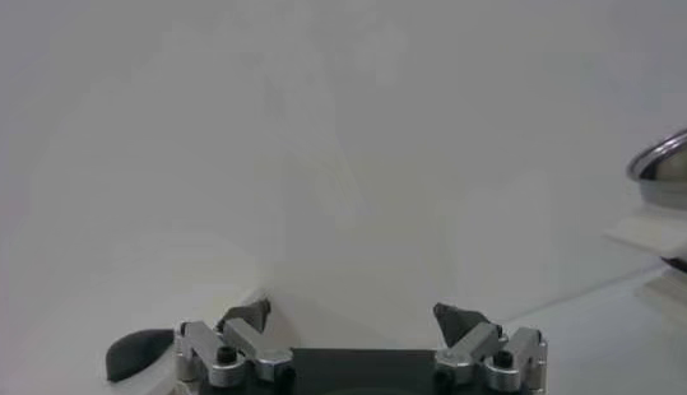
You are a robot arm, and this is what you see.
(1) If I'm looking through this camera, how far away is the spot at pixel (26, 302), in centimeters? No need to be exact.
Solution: 77 centimeters
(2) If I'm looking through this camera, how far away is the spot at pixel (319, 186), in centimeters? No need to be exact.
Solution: 67 centimeters
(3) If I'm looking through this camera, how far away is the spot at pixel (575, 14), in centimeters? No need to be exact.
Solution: 59 centimeters
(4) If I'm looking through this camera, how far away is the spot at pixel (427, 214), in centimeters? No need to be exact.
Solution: 65 centimeters
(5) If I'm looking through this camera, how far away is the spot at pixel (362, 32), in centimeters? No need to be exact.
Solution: 62 centimeters
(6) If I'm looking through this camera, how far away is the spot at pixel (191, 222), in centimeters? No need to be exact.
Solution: 70 centimeters
